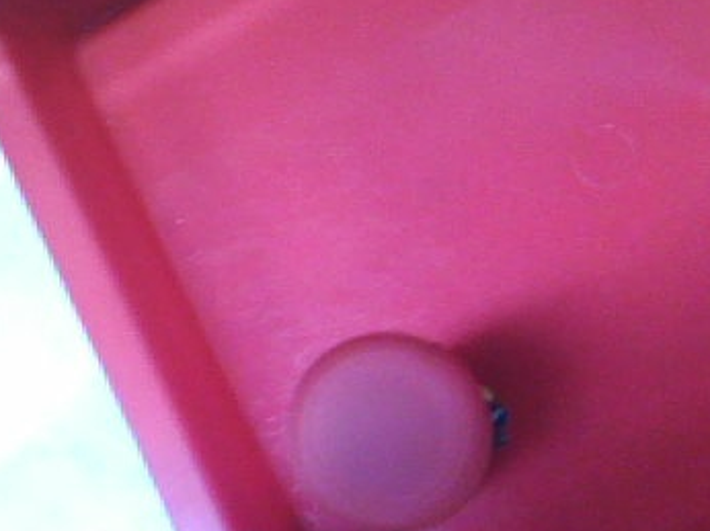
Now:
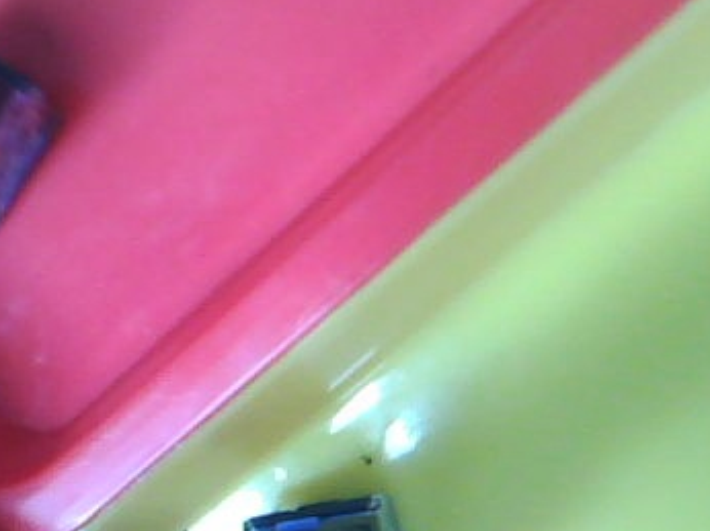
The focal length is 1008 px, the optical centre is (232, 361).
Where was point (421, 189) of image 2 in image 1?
out of view
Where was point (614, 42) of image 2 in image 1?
out of view
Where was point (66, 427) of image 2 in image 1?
out of view
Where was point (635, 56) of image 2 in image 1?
out of view
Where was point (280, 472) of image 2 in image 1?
out of view
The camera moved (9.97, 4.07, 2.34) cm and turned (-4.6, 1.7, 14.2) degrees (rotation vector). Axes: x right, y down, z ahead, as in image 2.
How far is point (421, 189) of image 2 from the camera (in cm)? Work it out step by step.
In image 1: out of view, so can't triangulate
Depth ≈ 18.4 cm
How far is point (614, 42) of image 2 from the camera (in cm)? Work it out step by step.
In image 1: out of view, so can't triangulate
Depth ≈ 17.4 cm
